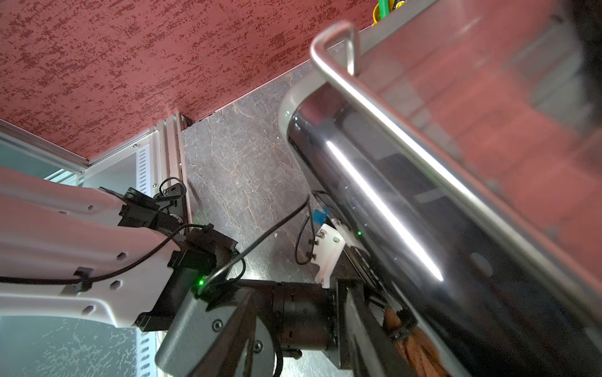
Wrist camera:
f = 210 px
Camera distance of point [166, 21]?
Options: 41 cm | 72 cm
41 cm
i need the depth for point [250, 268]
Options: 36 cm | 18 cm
36 cm
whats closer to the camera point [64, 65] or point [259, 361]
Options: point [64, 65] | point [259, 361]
point [259, 361]
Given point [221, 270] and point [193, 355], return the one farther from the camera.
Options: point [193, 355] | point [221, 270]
point [221, 270]
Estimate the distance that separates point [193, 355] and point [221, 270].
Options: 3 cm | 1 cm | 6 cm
6 cm
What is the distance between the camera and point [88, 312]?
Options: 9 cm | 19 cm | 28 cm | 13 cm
13 cm
